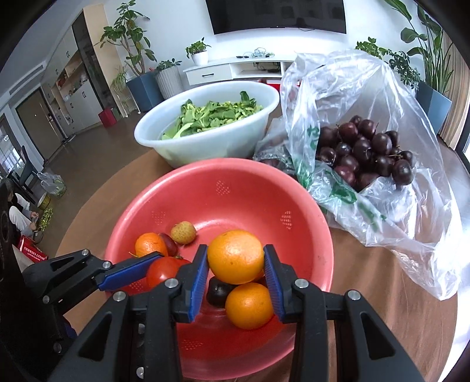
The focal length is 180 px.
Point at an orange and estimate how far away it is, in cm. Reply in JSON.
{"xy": [235, 255], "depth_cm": 10.1}
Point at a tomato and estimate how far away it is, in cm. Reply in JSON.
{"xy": [164, 268], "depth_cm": 11.3}
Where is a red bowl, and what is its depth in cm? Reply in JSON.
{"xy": [221, 195], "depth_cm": 20.1}
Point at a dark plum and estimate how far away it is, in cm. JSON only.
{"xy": [381, 143], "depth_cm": 15.8}
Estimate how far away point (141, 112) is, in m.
2.055
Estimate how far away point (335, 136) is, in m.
0.207
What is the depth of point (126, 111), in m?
2.119
